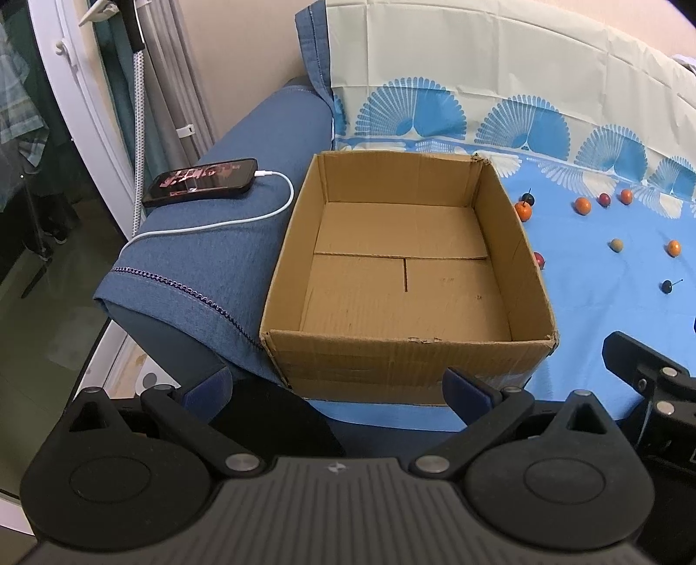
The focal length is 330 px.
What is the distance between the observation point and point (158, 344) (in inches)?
12.57

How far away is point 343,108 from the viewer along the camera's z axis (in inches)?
27.28

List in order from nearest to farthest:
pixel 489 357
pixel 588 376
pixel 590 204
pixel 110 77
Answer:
pixel 489 357, pixel 588 376, pixel 590 204, pixel 110 77

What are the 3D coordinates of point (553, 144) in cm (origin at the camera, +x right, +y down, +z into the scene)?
(55.3, -37.7, 63.8)

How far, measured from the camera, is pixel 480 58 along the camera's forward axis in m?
0.555

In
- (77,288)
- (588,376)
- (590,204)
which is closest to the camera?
(588,376)

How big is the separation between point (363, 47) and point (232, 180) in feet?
1.679

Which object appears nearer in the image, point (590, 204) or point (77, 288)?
point (590, 204)

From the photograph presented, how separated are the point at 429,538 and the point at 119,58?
0.992m

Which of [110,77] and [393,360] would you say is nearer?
[393,360]

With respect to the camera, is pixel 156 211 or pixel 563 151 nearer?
pixel 156 211

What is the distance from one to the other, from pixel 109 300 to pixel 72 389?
841mm

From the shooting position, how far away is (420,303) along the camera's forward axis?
41.7cm

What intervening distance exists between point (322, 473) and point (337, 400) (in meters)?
0.321

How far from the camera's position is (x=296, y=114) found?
0.588 m

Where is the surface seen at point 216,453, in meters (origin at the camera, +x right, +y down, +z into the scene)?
(-0.027, 0.036, 0.061)

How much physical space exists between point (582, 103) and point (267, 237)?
83.3 centimetres

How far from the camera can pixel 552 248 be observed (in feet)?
1.614

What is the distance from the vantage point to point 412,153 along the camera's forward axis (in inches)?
18.77

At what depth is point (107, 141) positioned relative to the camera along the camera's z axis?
0.768 meters

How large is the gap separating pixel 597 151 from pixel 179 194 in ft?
3.185

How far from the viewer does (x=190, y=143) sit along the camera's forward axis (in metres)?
0.769

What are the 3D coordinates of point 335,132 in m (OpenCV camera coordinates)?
(-0.010, -0.391, 0.738)
